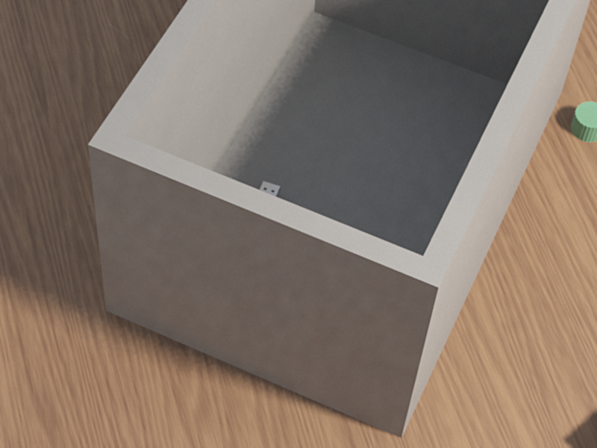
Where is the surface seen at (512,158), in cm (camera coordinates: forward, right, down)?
(85.9, 12.5, -3.8)

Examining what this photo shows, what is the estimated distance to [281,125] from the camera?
1.003 m

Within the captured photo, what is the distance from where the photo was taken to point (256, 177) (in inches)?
38.48

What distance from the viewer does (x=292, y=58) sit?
3.404 feet

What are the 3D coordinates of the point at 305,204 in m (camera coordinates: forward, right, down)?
(0.967, 0.005, -0.013)

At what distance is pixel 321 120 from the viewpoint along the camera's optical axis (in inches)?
39.66

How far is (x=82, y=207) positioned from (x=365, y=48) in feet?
0.778

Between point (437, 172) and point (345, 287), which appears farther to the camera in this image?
point (437, 172)

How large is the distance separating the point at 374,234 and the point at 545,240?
11.2 centimetres

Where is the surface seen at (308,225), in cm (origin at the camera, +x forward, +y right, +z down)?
(75.5, 0.5, 0.1)

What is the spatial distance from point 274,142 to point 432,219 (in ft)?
0.396

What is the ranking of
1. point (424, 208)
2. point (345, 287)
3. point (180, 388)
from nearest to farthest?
point (345, 287) → point (180, 388) → point (424, 208)

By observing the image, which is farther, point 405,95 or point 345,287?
point 405,95

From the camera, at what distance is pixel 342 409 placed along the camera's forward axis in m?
0.882

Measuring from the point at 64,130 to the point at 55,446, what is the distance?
0.236 m

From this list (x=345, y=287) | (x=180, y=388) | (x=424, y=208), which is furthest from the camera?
(x=424, y=208)

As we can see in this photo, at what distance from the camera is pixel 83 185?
970 millimetres

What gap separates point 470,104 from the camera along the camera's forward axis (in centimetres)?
102.3

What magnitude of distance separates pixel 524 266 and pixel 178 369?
0.769 feet

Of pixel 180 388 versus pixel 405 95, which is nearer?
pixel 180 388

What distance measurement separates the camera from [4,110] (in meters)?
1.002

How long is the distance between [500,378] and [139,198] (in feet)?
0.854

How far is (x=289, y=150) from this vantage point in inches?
39.03
